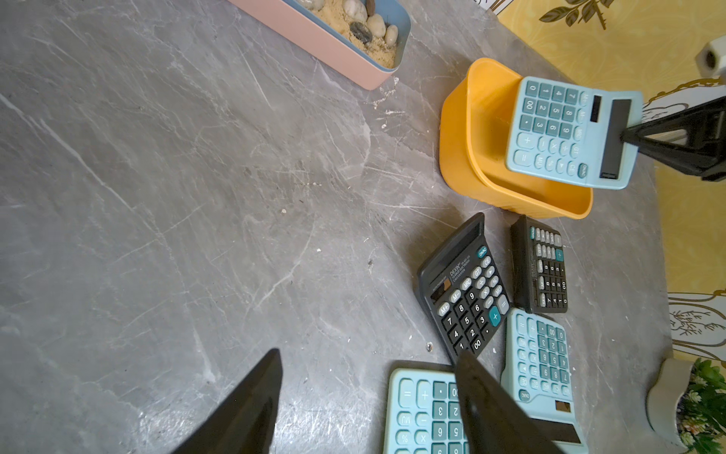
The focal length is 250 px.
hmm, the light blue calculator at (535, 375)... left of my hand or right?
right

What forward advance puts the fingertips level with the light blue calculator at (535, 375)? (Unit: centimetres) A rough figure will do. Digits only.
14

